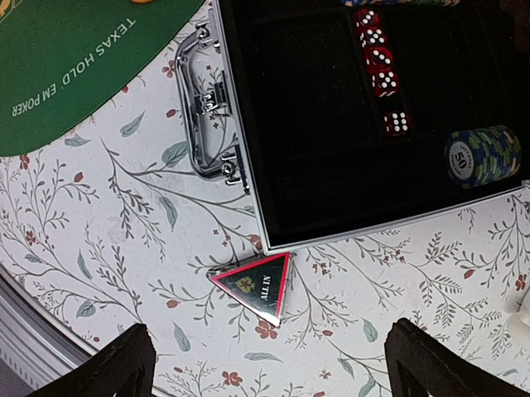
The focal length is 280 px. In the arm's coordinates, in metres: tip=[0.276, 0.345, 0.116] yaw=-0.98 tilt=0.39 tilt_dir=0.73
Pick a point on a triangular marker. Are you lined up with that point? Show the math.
Triangular marker: pixel (254, 283)
Going straight down, the gripper lands at: (276, 265)
Error right in the picture ~ -0.016 m
Error up in the picture ~ -0.013 m
Picture right, in the arm's axes = (cos(yaw), sin(yaw)) = (cos(-0.98), sin(-0.98)) = (0.557, -0.830)
Picture up, in the arm's axes = (-sin(yaw), cos(yaw)) = (0.830, 0.557)
Move = error right * picture right + error up * picture up = -0.016 * (0.557, -0.830) + (-0.013) * (0.830, 0.557) = (-0.020, 0.006) m
Target = tip + move = (0.276, 0.345) + (-0.020, 0.006) = (0.256, 0.351) m
Length of the move = sqrt((-0.020)**2 + 0.006**2) = 0.021 m
Lined up (within 0.02 m)? 0.021 >= 0.02, so no
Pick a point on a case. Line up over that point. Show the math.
Case: pixel (319, 165)
Going straight down, the gripper lands at: (276, 265)
Error right in the picture ~ 0.029 m
Error up in the picture ~ 0.067 m
Picture right, in the arm's axes = (cos(yaw), sin(yaw)) = (cos(-0.98), sin(-0.98)) = (0.557, -0.830)
Picture up, in the arm's axes = (-sin(yaw), cos(yaw)) = (0.830, 0.557)
Move = error right * picture right + error up * picture up = 0.029 * (0.557, -0.830) + 0.067 * (0.830, 0.557) = (0.072, 0.013) m
Target = tip + move = (0.276, 0.345) + (0.072, 0.013) = (0.348, 0.358) m
Length of the move = sqrt(0.072**2 + 0.013**2) = 0.073 m
Lined up before the move (within 0.02 m)? 0.073 >= 0.02, so no
